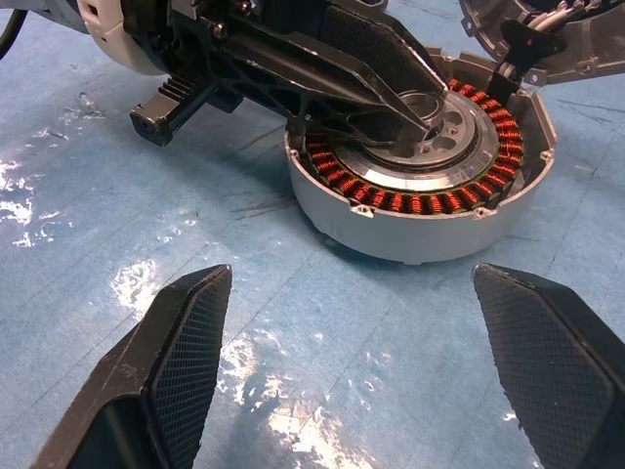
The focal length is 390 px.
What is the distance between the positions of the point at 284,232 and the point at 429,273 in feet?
0.188

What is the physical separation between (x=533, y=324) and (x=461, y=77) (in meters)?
0.121

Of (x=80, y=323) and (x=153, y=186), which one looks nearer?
(x=80, y=323)

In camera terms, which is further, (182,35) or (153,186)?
(153,186)

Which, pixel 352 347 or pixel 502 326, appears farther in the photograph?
pixel 352 347

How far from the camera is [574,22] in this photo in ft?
0.406

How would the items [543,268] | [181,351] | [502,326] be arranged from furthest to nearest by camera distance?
[543,268] → [502,326] → [181,351]

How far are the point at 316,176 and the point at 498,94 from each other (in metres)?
0.083

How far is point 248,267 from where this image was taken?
147 millimetres

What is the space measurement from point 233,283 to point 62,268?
7.1 centimetres

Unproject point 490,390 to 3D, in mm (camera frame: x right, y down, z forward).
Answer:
(55, 46, 115)

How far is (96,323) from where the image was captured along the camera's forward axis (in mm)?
137

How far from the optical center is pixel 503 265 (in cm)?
13.9

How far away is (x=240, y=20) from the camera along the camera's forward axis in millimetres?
125

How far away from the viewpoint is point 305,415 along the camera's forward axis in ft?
0.377

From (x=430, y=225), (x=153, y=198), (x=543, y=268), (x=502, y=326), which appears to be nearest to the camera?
(x=502, y=326)

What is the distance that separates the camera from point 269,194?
168 millimetres

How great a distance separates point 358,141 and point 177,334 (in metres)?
0.094

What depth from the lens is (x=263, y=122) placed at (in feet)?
0.647

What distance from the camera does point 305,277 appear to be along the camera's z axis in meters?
0.142

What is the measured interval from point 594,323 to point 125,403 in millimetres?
79

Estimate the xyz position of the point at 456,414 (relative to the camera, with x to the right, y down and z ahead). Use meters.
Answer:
(0.043, 0.052, 0.112)

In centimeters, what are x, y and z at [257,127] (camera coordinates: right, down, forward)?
(-2.5, -5.6, 19.5)
